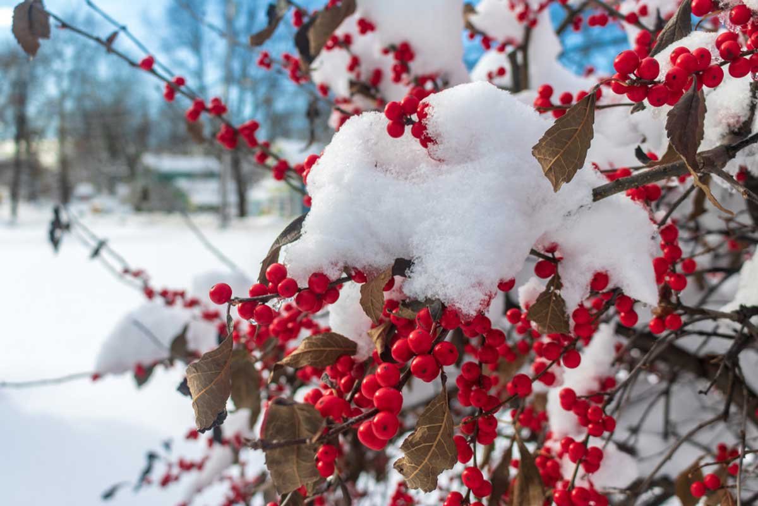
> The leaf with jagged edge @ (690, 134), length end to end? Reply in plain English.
The true length of the leaf with jagged edge @ (690, 134), not its pixel size, is 4.1 cm.
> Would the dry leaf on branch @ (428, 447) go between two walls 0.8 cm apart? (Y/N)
N
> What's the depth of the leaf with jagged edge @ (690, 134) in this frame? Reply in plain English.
Looking through the camera, the leaf with jagged edge @ (690, 134) is about 22.1 cm away.
